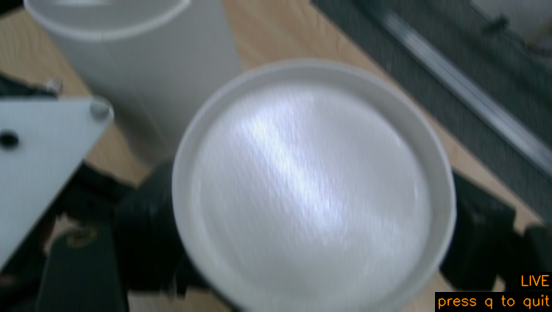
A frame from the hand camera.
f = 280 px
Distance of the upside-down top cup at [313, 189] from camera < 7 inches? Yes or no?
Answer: yes
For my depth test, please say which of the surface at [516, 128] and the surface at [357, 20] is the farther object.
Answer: the surface at [357, 20]
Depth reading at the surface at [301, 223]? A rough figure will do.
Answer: 3 inches
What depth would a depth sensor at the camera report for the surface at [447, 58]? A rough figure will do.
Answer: 49 inches
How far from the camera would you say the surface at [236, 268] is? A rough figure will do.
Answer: 3 inches
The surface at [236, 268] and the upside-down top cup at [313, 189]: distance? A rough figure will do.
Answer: 1 inch
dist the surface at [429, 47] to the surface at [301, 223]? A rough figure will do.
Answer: 57 inches
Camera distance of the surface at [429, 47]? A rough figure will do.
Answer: 49 inches
